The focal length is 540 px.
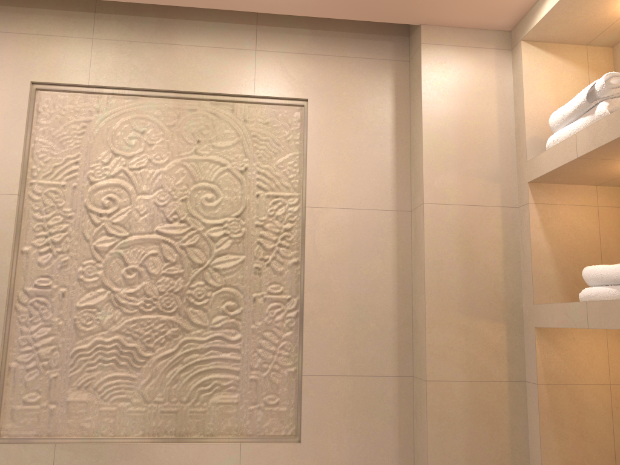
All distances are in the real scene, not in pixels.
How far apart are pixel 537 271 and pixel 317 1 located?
1265 millimetres

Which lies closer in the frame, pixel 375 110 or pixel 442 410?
pixel 442 410

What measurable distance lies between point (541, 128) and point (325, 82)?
854 millimetres

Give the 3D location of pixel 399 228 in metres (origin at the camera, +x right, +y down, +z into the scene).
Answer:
(0.35, -0.02, 2.12)

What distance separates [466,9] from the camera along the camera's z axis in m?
2.01

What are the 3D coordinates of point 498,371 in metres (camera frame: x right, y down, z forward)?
(0.68, 0.50, 1.92)

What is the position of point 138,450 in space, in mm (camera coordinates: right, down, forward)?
(-605, 767, 1892)

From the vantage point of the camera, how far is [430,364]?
1.90 metres

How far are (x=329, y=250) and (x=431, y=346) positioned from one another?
1.70 feet

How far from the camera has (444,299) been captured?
76.6 inches

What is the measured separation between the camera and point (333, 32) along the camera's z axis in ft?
7.31

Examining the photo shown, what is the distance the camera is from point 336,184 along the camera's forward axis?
2126mm

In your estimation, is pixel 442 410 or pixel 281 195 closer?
pixel 442 410

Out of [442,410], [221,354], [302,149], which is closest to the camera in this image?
[442,410]

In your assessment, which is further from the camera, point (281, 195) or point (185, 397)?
point (281, 195)

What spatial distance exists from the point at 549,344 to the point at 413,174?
799mm

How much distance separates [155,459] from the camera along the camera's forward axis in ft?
6.21

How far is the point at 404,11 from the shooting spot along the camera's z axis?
2.03 m

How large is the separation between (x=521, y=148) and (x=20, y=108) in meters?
1.90

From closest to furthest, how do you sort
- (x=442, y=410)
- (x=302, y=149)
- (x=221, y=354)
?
(x=442, y=410)
(x=221, y=354)
(x=302, y=149)

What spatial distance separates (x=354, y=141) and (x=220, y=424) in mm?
1198

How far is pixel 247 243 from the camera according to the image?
2.08 m

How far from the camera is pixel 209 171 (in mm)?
2106
